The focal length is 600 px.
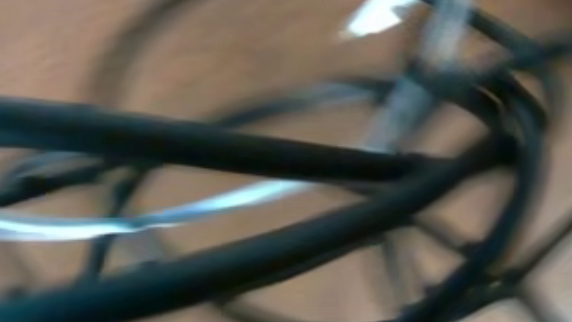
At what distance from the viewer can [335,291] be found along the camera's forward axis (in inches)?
10.06

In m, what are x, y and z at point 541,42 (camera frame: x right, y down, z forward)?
(0.086, -0.040, 0.190)

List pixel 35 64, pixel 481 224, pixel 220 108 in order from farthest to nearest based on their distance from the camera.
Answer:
pixel 35 64 > pixel 220 108 > pixel 481 224

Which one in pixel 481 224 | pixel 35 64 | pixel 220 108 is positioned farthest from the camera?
pixel 35 64

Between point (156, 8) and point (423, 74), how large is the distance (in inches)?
8.26

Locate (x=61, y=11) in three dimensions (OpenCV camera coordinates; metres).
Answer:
(-0.164, -0.111, 0.485)

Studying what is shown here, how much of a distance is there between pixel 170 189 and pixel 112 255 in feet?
0.278

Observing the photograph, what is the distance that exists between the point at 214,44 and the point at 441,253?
17.9cm

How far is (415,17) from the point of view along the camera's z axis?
23.1 cm

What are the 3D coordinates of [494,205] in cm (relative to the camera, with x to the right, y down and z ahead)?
(7.3, 1.6, 20.0)

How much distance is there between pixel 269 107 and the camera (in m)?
0.296

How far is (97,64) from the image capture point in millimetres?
437

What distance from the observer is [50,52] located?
496 millimetres

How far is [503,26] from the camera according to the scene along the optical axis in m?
0.202

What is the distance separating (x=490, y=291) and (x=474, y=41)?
9.1 centimetres

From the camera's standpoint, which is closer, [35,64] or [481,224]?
[481,224]

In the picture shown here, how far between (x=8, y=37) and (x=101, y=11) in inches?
6.87

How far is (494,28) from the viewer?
205 mm

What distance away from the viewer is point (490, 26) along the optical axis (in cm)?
20.6

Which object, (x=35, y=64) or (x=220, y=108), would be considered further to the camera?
(x=35, y=64)

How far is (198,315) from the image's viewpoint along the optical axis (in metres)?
0.331

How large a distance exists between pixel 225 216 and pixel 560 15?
19.9 centimetres
